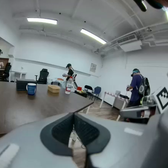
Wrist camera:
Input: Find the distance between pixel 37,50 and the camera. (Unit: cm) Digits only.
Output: 241.0
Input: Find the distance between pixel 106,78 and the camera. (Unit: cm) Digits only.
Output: 413.8
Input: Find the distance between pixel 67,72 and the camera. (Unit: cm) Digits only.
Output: 357.3
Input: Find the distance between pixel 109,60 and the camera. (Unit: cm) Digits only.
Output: 418.0
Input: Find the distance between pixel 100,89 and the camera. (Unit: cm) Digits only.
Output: 391.4
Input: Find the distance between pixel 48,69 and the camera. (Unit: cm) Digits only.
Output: 298.9
